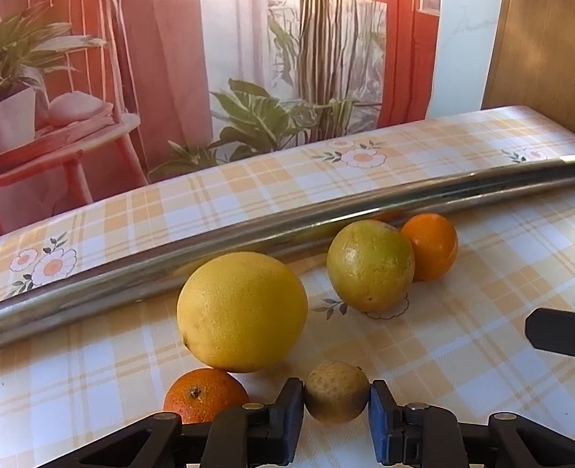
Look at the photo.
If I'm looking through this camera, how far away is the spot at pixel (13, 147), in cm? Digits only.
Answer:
52.0
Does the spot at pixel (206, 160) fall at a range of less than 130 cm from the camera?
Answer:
yep
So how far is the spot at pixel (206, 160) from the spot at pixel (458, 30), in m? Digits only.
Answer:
0.706
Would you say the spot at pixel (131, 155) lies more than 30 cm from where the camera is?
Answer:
yep
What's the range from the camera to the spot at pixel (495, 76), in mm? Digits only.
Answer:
522
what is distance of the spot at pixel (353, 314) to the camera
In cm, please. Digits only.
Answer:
21.2
